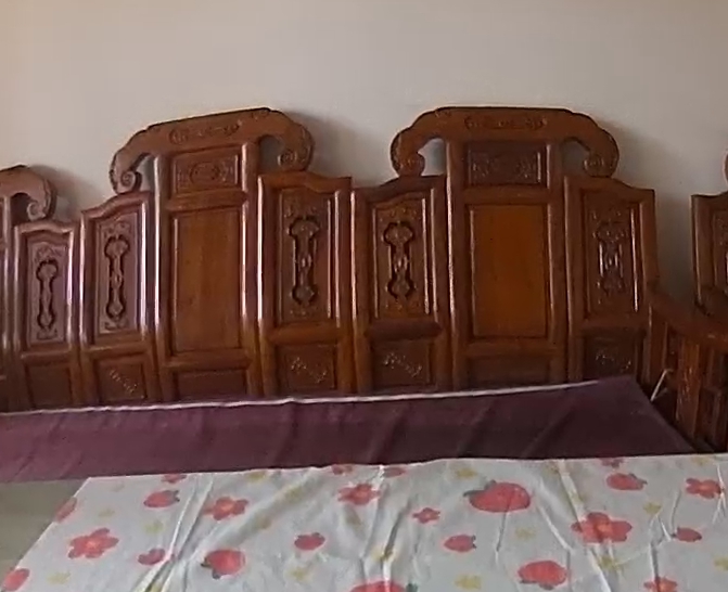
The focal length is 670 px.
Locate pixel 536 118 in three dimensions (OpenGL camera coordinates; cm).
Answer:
(37.8, 42.5, -148.4)

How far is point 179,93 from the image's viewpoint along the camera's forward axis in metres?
1.598

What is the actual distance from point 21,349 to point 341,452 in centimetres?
100.5

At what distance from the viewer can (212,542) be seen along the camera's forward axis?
72.5 centimetres

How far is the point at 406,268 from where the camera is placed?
152.7cm

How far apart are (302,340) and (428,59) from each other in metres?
0.727

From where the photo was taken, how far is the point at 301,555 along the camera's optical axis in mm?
685

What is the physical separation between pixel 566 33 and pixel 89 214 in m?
1.238

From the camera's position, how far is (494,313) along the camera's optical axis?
149.9 centimetres

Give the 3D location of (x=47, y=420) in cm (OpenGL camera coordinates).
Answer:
(-79.1, -25.6, -150.2)

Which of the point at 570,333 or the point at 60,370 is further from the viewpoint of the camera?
the point at 60,370

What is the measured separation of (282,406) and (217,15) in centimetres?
98.0

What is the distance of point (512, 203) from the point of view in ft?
4.931

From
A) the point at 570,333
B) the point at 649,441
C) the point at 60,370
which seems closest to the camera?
the point at 649,441

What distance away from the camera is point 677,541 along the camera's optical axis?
64.4 cm

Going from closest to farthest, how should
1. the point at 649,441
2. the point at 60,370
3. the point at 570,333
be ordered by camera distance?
the point at 649,441
the point at 570,333
the point at 60,370

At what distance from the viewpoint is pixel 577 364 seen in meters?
1.474

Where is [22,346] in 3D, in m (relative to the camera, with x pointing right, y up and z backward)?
(-0.923, -0.080, -1.635)

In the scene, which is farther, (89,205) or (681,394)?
(89,205)

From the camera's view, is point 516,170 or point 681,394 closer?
point 681,394

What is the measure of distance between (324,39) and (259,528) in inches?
47.22

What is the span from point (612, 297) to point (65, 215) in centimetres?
140.0

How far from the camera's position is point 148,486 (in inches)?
34.69
